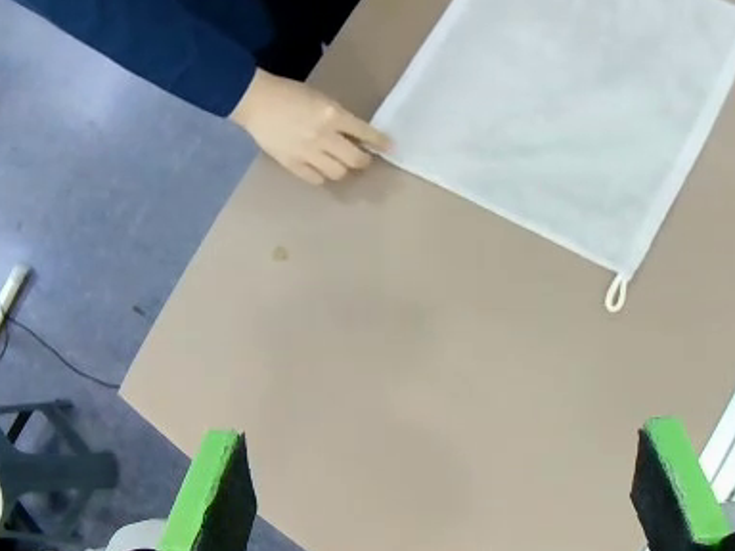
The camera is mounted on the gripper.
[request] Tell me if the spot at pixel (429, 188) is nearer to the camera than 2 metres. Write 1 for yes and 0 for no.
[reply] 1
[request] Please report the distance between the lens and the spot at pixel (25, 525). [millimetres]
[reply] approximately 1767 millimetres
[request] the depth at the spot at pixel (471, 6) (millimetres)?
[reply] approximately 783 millimetres
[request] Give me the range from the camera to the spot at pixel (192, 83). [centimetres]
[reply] approximately 69 centimetres
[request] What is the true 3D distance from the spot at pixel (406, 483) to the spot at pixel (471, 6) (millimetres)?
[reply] approximately 550 millimetres
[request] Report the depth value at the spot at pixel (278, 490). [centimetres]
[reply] approximately 74 centimetres
